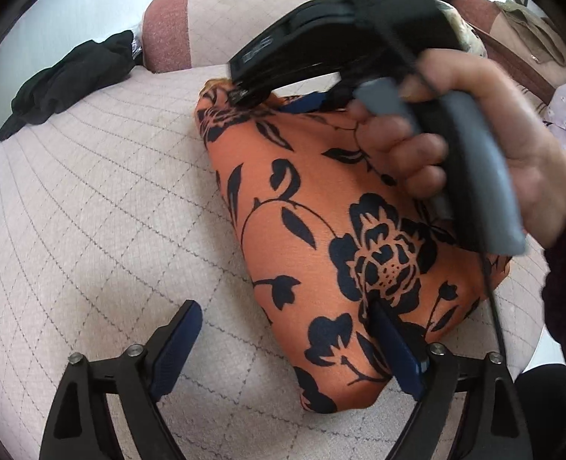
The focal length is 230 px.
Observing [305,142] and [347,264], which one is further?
[305,142]

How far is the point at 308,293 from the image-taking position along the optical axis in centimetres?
8.6

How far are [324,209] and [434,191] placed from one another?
5.7 centimetres

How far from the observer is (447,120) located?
7.8 cm

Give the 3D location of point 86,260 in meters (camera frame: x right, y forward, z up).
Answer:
(-0.136, 0.116, -0.020)

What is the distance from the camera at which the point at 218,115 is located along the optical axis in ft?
0.447

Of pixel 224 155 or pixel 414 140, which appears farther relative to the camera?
pixel 224 155

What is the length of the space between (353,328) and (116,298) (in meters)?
0.132

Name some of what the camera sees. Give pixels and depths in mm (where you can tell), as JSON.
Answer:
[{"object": "dark sleeve", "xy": [563, 282]}, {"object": "quilted pink cushion", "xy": [96, 214], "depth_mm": 137}]

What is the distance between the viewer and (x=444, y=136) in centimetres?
8.2

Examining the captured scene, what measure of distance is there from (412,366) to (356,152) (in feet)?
0.358

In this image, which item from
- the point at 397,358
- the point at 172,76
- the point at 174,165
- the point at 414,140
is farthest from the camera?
the point at 172,76

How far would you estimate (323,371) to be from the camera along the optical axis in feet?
0.254

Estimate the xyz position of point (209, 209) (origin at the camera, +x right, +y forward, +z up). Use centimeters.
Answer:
(-5.2, 15.7, 1.5)

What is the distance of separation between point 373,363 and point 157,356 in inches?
3.39

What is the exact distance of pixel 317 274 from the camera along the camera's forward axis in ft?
0.288

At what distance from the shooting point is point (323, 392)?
2.98 inches

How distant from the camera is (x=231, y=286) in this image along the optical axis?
0.423 feet
